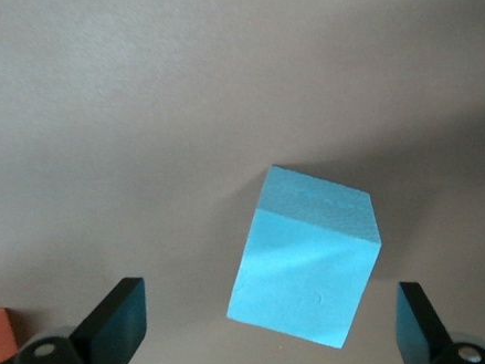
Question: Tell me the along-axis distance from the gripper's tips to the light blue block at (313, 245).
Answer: Roughly 30 mm ahead of the tips.

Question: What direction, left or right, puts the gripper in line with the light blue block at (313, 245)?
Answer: Right, as far as I can tell.

